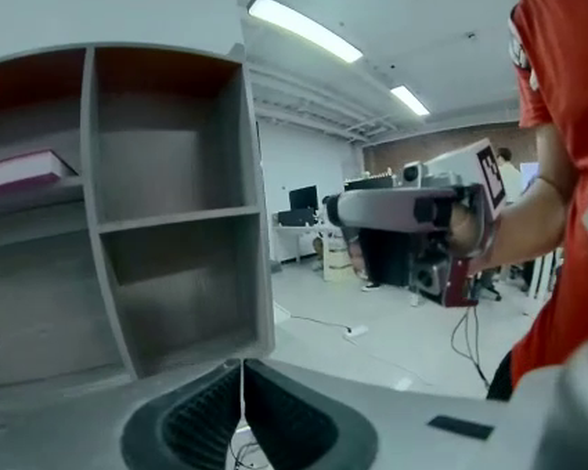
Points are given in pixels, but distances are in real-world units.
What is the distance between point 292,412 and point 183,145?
1.498 feet

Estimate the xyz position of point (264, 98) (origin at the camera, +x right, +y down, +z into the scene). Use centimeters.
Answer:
(-36.3, -218.7, 304.5)

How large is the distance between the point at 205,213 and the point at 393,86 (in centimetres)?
346.6

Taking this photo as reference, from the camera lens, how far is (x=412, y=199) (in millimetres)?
136

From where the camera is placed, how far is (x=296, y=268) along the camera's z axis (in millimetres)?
3297

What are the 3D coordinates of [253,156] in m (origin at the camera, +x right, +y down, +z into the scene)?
(-0.063, -0.133, 0.338)

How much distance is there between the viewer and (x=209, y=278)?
40.9 centimetres

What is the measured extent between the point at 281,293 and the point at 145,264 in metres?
2.167

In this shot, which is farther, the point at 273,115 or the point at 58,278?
the point at 273,115

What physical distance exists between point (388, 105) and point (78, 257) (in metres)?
4.465

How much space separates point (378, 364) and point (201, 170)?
1391 millimetres

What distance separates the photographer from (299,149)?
12.957ft

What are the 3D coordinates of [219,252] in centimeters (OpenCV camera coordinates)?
(-15.9, 3.6, 42.4)

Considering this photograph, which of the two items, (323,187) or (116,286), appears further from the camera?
(323,187)

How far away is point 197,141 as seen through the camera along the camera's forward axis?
0.390 meters

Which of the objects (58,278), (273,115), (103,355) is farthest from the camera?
(273,115)

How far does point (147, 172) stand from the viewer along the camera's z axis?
325 mm

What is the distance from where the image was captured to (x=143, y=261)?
1.038ft

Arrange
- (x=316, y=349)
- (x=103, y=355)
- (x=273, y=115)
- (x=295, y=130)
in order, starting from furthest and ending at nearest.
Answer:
(x=295, y=130) > (x=273, y=115) > (x=316, y=349) > (x=103, y=355)

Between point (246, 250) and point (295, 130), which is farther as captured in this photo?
point (295, 130)

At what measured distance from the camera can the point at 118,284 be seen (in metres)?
0.278

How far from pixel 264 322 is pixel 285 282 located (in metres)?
2.398

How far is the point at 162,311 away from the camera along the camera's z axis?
13.20 inches
